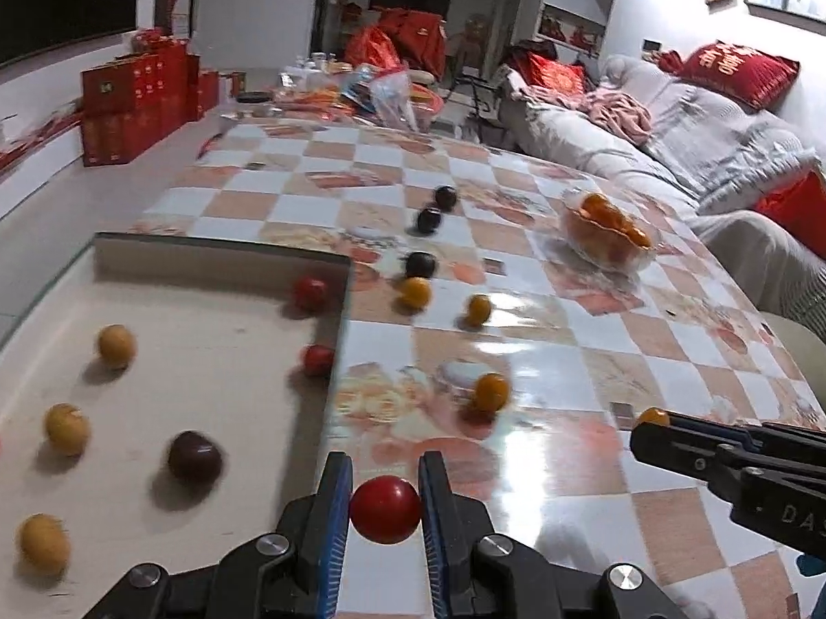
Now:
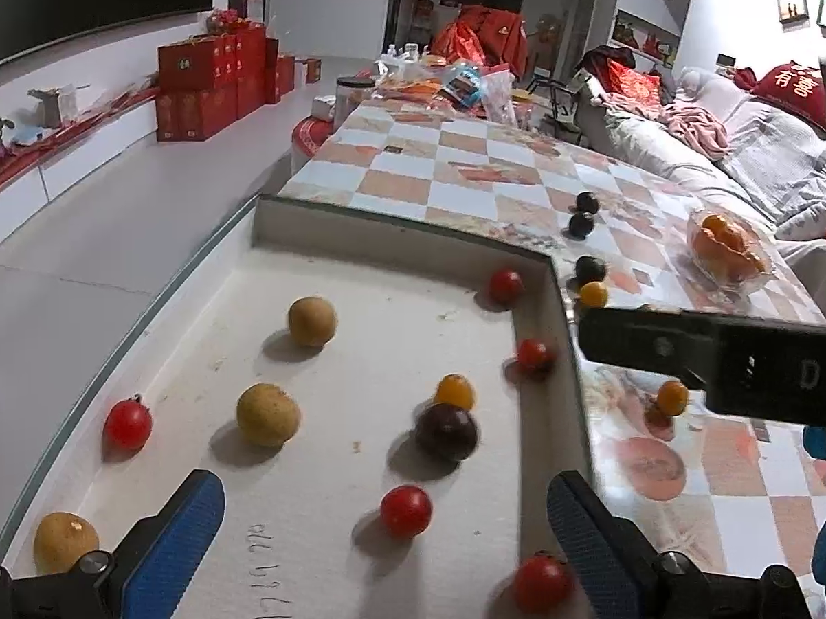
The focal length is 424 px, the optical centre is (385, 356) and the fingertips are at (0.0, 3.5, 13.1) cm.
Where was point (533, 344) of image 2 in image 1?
[312, 351]
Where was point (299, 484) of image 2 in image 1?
[87, 487]
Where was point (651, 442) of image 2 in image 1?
[457, 442]
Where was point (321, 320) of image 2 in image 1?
[117, 345]
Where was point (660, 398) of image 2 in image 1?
[477, 394]
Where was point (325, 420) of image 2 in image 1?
[115, 433]
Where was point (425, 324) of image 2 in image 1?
[222, 339]
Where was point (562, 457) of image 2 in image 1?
[316, 468]
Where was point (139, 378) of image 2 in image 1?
out of view
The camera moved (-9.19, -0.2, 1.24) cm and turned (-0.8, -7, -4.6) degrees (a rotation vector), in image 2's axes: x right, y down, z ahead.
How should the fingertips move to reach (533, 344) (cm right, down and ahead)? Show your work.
Same point in image 1: (312, 351)
Lens distortion: small
Corrected for the turn = (312, 351) rotated by (0.8, 7, 4.6) degrees = (365, 341)
Shift in x = 365 - 533 = -168 px
Pixels from centre = 365 - 385 = -20 px
Depth = (focal length × move right - pixels from centre × move ahead) / shift = (424 × (-9.19) - (-20) × 1.24) / (-168) = (-3896.56 - (-24.8)) / (-168) = -3871.76 / (-168) = 23.0 cm
Right of the camera ≈ 8.4 cm
Down from the camera ≈ -0.7 cm
Offset = (right, down, depth) - fingertips = (8.4, -0.7, 23.0) - (0.0, 3.5, 13.1) = (8.4, -4.2, 9.9) cm
Between the fingers? no
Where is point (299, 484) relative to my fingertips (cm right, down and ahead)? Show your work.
Same point in image 1: (87, 487)
Lens distortion: too large to triangulate
Depth ≈ 16.6 cm
Right of the camera ≈ -3.5 cm
Down from the camera ≈ 5.2 cm
Offset = (right, down, depth) - fingertips = (-3.5, 5.2, 16.6) - (0.0, 3.5, 13.1) = (-3.5, 1.7, 3.5) cm
Between the fingers? no
